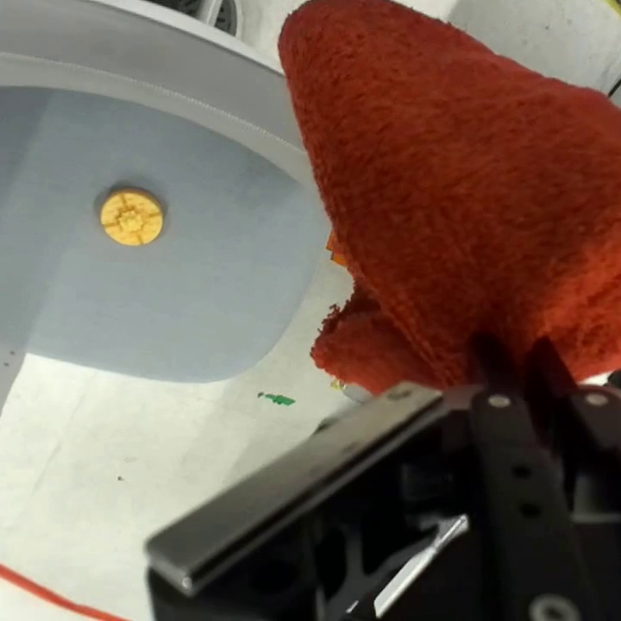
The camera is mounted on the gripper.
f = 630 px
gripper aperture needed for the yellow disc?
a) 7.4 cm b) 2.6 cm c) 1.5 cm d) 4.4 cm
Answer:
a
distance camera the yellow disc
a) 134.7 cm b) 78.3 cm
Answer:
b
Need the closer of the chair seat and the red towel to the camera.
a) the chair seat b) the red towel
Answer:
b
